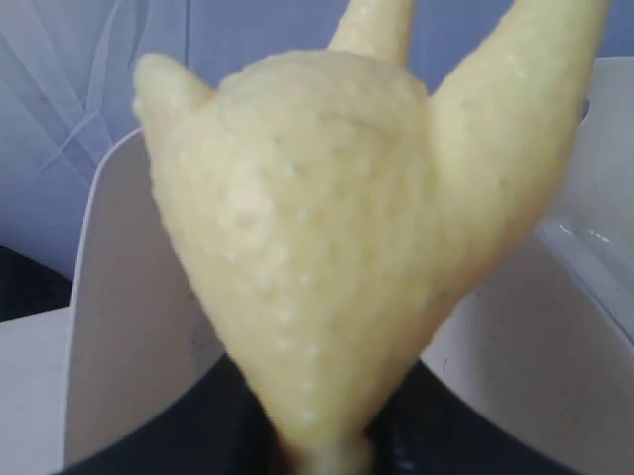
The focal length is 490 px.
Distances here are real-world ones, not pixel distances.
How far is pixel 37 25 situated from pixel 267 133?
373mm

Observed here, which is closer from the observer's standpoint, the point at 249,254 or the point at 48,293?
the point at 249,254

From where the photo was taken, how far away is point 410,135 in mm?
71

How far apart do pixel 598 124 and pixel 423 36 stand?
16.5cm

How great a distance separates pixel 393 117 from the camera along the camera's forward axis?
72mm

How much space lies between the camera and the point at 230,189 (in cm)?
6.6

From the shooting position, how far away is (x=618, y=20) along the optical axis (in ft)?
1.537

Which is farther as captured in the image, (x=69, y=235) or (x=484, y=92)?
(x=69, y=235)

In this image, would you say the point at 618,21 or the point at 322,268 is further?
the point at 618,21

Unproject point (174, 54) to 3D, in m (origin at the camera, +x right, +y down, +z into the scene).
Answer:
(-0.113, -0.146, 0.384)

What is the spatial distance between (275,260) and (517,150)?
39 millimetres

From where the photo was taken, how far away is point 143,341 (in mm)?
228

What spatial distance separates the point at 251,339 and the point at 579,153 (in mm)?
368

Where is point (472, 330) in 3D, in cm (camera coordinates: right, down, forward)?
(7.9, 4.7, 25.1)

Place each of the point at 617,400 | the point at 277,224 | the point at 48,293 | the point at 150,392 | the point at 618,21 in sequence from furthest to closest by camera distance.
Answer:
1. the point at 48,293
2. the point at 618,21
3. the point at 150,392
4. the point at 617,400
5. the point at 277,224

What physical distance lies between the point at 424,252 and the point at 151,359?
197 millimetres

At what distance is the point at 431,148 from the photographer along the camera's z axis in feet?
0.235

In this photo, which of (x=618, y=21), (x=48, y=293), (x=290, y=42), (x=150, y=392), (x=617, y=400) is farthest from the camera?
(x=48, y=293)

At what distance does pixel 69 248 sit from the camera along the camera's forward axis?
53.6cm

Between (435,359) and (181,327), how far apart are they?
6.17 inches

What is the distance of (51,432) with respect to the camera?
29.0 centimetres

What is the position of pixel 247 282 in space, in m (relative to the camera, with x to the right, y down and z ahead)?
(-0.010, 0.006, 0.067)

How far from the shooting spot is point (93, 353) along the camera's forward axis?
175 mm
